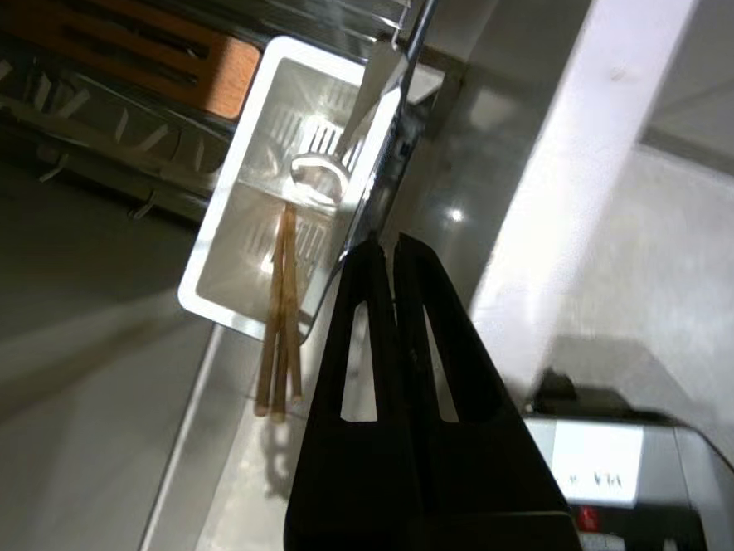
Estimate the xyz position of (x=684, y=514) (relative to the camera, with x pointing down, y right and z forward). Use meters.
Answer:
(0.279, 0.370, 0.647)

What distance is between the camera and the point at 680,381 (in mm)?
882

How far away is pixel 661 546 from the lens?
2.154 feet

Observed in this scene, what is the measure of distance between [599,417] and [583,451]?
43 mm

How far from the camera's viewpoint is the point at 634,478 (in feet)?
2.112

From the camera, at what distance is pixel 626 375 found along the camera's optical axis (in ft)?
2.908

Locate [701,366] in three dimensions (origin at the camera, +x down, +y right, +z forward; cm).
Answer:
(14.3, 52.4, 87.5)

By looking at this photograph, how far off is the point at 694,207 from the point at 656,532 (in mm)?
466

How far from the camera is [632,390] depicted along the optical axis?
891 mm

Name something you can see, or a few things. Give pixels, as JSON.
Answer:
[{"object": "holder", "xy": [211, 259]}]

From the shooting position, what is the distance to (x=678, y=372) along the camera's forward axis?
0.879 metres

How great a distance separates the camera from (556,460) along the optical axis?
644mm

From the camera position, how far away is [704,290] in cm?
85.4
